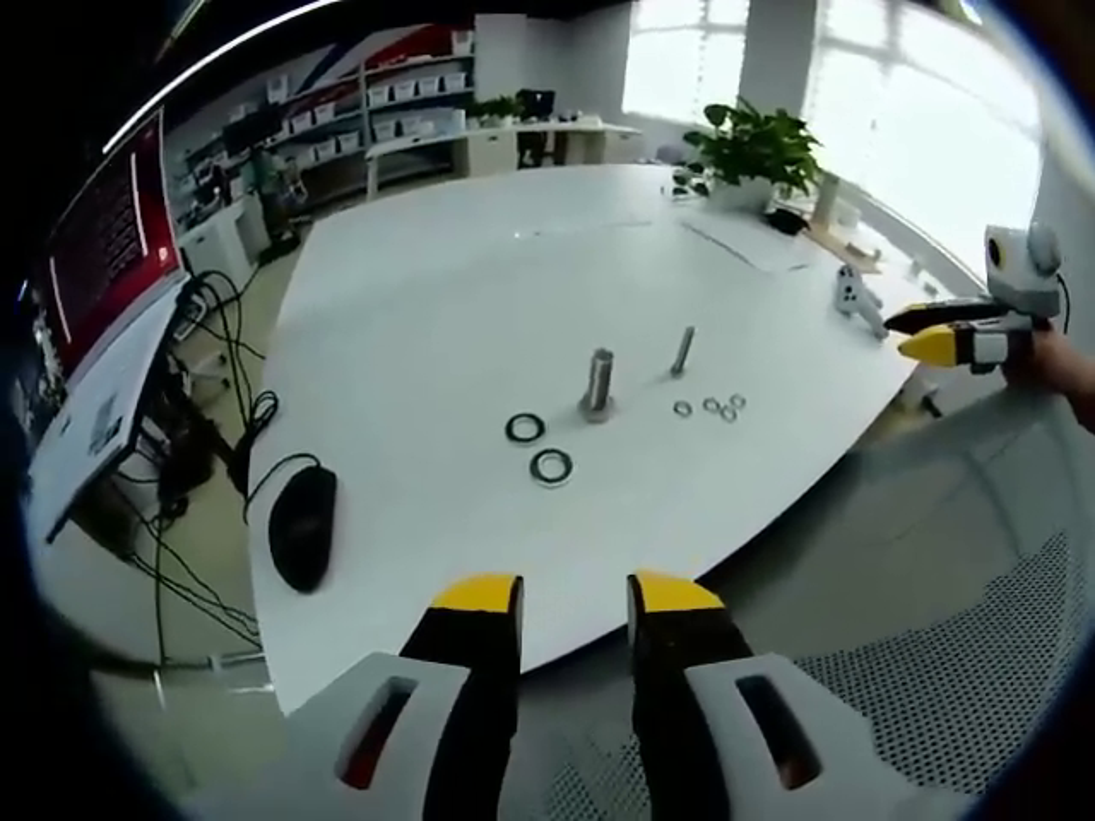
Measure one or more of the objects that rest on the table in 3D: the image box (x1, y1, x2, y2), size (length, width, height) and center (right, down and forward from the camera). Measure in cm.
1. black computer mouse: [269, 465, 337, 594]; [10.5, 5.5, 3.2]; [-20.1, 9.4, 23.9] cm

